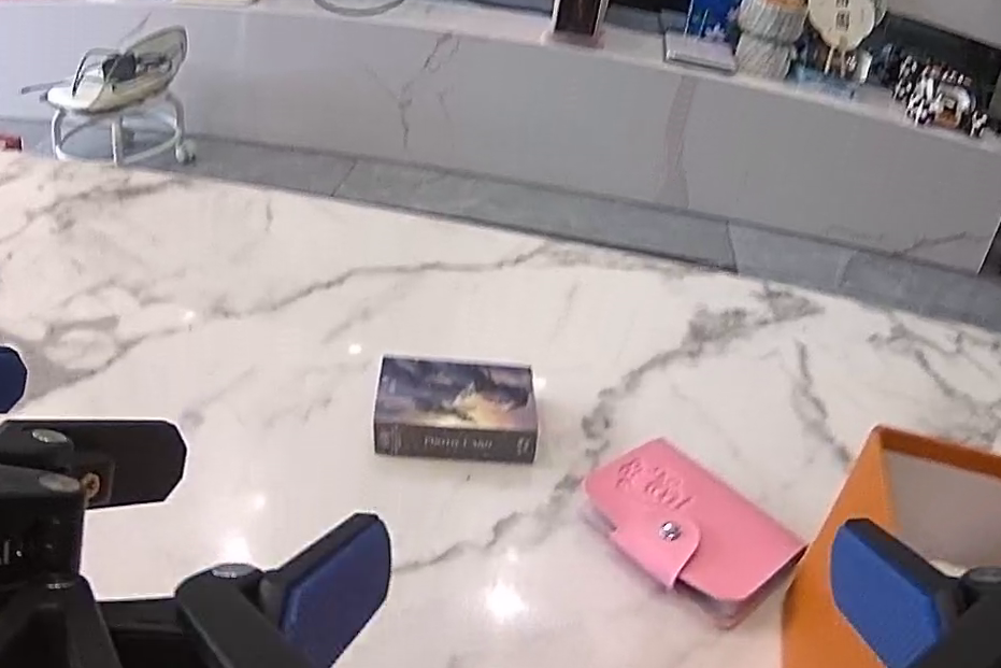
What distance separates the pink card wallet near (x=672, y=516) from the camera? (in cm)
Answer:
39.3 centimetres.
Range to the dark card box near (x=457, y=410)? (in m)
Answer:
0.425 metres.
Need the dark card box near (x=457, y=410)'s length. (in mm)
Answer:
87 millimetres.
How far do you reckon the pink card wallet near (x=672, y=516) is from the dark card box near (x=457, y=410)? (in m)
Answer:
0.127 metres.
